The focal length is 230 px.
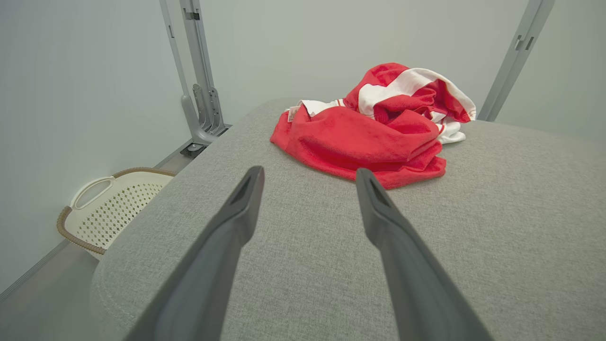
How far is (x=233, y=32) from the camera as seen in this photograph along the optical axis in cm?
75.1

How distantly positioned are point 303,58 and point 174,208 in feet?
2.115

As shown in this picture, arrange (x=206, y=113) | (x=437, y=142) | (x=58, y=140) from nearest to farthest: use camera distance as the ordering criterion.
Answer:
(x=437, y=142)
(x=58, y=140)
(x=206, y=113)

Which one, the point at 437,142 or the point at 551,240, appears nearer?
the point at 551,240

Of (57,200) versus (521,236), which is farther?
(57,200)

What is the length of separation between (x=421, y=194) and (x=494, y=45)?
626 millimetres

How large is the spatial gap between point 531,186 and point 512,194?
0.128 ft

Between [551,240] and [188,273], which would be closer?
[188,273]

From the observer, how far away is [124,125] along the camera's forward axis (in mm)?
593

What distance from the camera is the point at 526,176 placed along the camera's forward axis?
285 millimetres

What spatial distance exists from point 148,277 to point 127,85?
1.932 ft

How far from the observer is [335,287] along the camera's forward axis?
0.191m

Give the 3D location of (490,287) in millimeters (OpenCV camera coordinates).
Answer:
(158, 104, 186)

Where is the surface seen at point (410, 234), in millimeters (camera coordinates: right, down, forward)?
(33, 21, 70)

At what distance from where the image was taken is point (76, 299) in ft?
1.507

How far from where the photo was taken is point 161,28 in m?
0.647

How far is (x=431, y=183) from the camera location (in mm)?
275

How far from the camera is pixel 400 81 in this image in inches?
13.61

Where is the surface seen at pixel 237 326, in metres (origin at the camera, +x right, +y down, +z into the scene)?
(-0.049, 0.123, 0.170)

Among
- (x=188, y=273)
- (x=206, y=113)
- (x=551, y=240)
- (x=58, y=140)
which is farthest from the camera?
(x=206, y=113)

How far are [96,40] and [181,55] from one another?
10.14 inches

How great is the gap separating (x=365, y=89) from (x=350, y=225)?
177 mm

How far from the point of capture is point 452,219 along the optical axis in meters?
0.234
